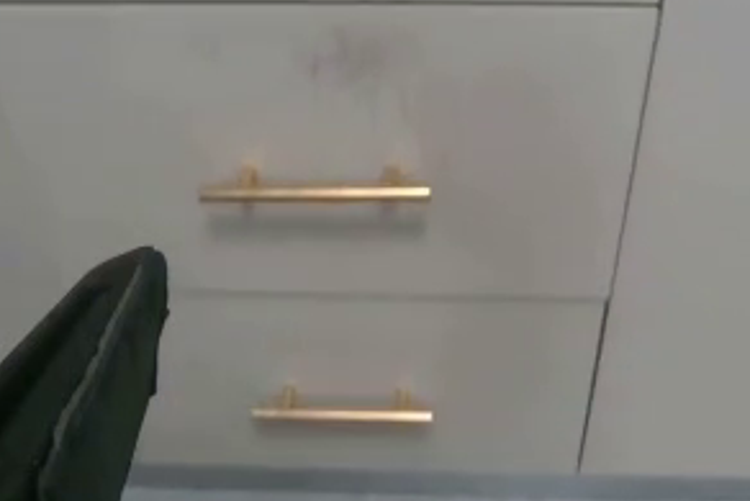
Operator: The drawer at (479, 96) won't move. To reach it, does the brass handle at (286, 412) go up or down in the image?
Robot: Up.
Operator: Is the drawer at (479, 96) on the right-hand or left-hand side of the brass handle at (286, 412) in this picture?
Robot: Right.
